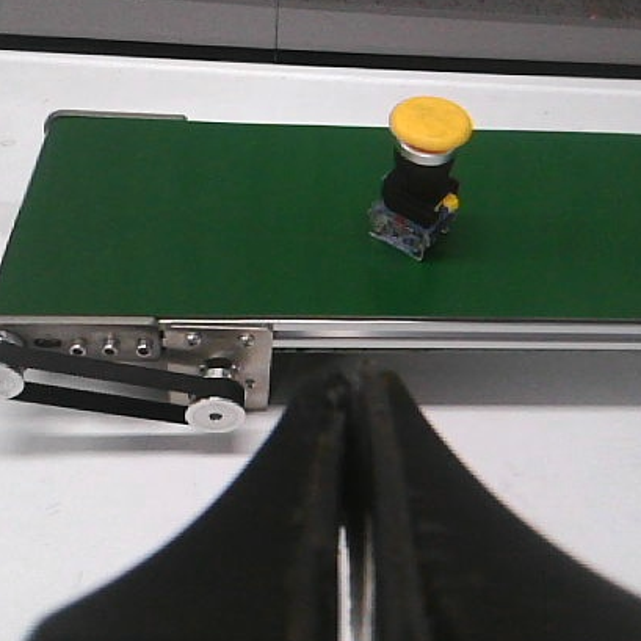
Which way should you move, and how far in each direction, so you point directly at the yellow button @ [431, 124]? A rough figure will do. 4 centimetres right, then 0 centimetres up.
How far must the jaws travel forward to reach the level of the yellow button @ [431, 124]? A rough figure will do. Around 26 centimetres.
